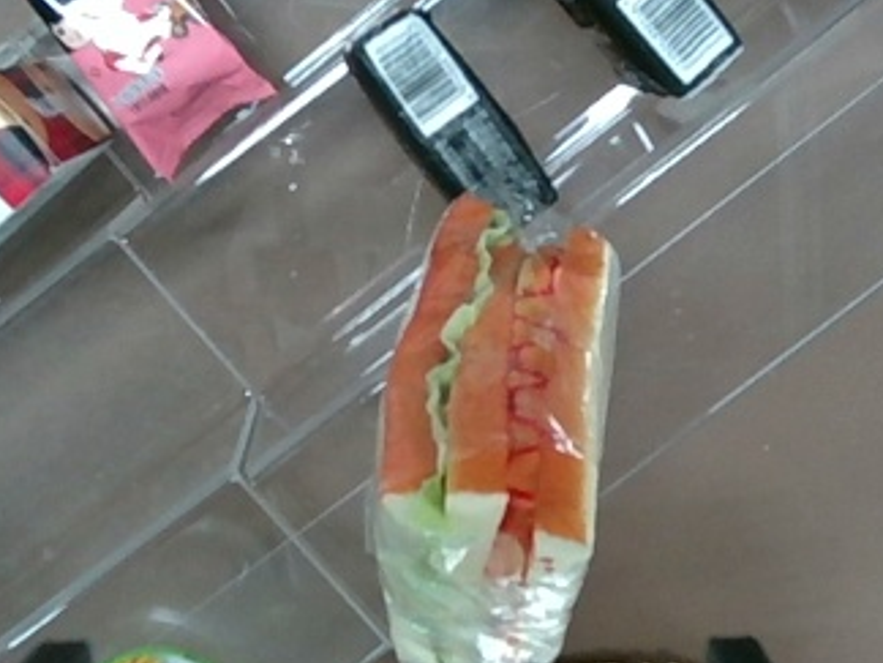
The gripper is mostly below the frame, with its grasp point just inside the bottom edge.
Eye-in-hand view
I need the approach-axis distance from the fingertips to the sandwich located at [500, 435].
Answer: 7.3 cm.
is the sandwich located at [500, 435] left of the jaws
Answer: Nope.
